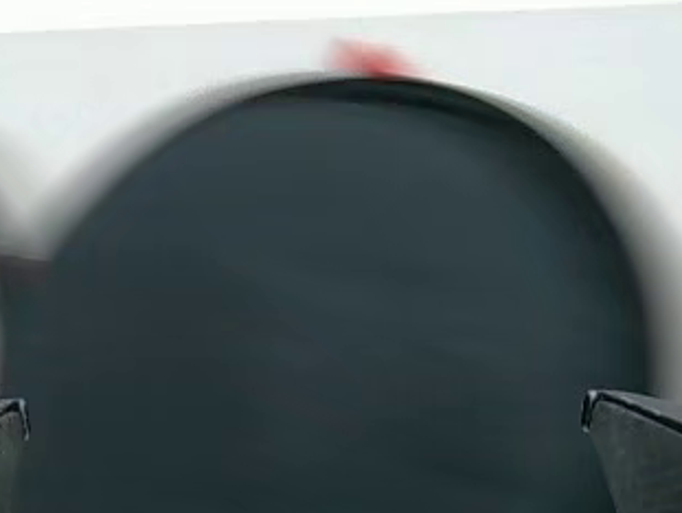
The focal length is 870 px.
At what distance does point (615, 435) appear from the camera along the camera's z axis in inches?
4.21

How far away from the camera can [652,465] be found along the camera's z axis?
0.097m

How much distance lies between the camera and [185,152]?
28.2cm

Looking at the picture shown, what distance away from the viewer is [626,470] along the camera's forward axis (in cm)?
10.4

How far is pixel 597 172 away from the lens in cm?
27.6

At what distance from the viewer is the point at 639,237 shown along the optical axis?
258mm

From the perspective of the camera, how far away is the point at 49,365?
0.235 m

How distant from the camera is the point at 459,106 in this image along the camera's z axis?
28.9 cm

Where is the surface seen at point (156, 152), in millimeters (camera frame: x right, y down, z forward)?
(-60, -34, 283)

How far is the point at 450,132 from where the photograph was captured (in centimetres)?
28.3
